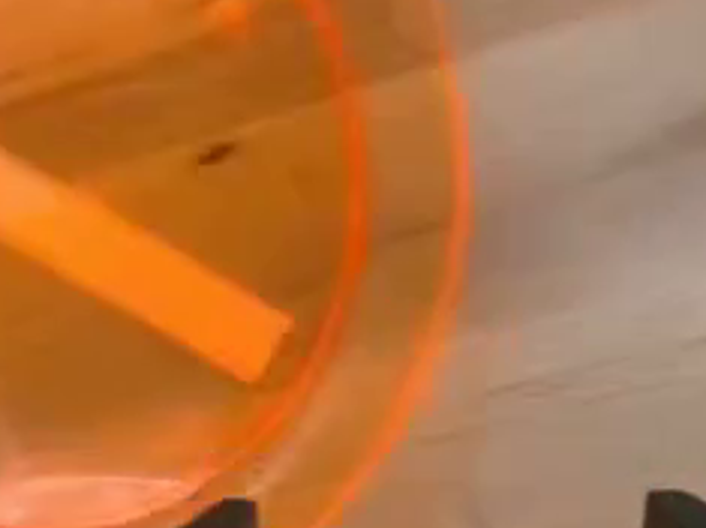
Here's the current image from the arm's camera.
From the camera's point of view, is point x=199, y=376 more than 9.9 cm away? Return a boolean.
true

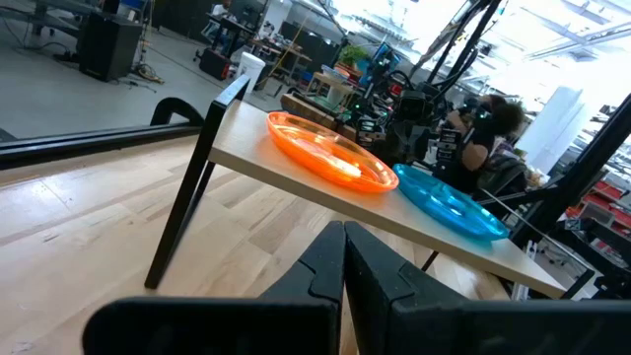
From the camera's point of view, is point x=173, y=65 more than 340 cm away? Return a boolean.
true

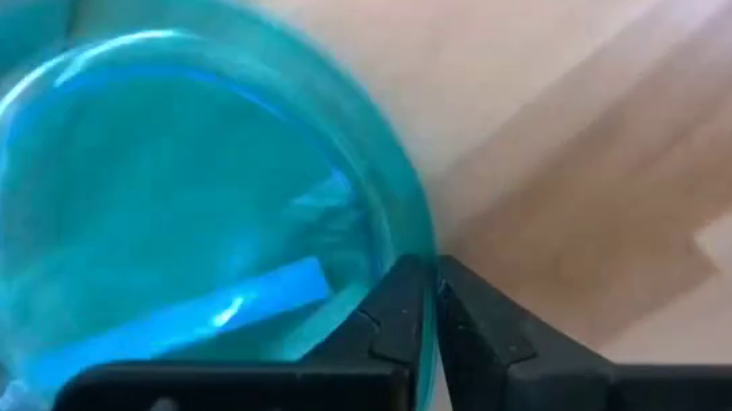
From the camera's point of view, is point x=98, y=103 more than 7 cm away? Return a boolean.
true

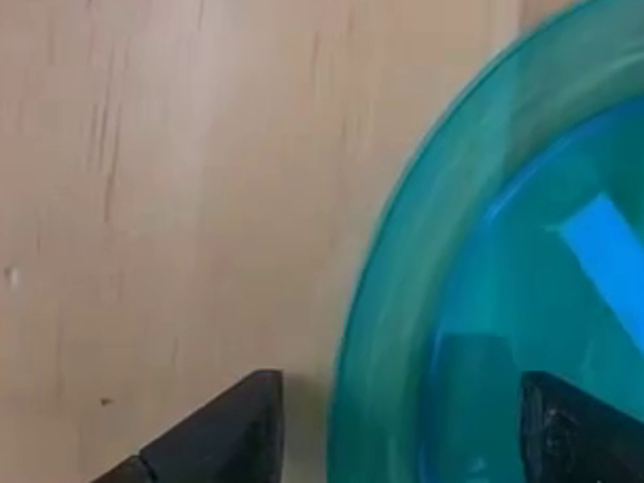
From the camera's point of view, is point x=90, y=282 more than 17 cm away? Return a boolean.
false

